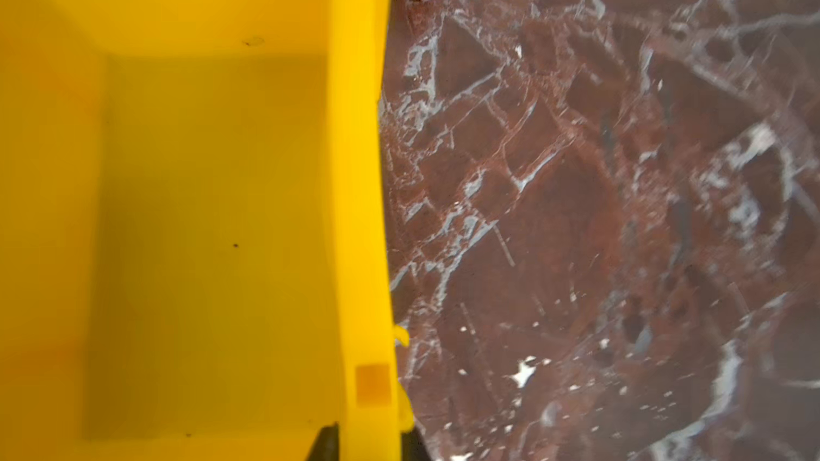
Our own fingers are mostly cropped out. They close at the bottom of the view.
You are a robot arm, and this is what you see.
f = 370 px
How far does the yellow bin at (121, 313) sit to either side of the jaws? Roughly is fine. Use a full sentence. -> Taken left-right from the claw, the yellow bin is located 105 mm to the left.
